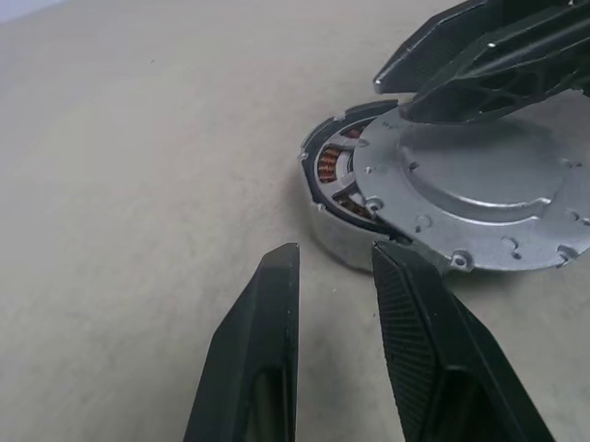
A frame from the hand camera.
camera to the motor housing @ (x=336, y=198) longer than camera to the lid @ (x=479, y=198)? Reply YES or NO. YES
